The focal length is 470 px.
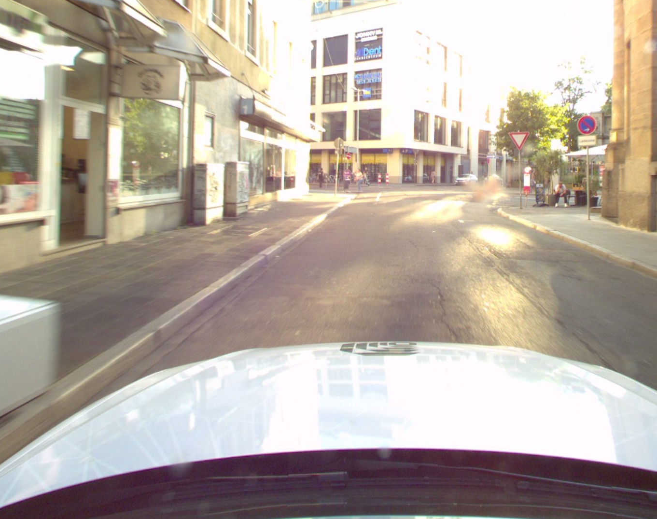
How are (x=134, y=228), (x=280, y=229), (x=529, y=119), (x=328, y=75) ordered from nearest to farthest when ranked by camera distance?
1. (x=134, y=228)
2. (x=280, y=229)
3. (x=529, y=119)
4. (x=328, y=75)

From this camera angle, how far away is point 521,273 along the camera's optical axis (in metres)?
6.84

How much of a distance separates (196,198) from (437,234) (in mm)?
5908

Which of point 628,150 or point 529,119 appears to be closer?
point 628,150

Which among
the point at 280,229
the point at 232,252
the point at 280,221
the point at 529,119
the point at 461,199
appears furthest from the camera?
the point at 529,119

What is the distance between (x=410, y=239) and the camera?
9.99m

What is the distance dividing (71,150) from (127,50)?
1452 inches

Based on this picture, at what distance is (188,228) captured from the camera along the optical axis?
1097 cm

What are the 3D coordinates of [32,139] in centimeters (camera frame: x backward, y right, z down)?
(-686, -417, -170)

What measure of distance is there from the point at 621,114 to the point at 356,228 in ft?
31.4

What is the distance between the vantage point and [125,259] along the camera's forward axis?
7.43 meters

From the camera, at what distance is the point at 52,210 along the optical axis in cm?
722

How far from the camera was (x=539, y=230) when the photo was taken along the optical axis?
39.8ft

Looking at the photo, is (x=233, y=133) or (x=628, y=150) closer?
(x=628, y=150)

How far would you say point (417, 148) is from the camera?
160 ft

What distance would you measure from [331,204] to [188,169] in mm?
8917

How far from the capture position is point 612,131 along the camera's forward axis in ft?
42.3

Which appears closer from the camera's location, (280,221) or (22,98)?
(22,98)

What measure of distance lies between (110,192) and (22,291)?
328 cm

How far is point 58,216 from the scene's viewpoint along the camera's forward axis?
24.3 feet

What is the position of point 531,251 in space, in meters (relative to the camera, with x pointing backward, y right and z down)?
(-8.55, 3.80, -0.13)

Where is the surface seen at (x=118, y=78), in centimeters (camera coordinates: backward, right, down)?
(-829, -372, -319)

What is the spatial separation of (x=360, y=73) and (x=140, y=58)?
45.8 meters
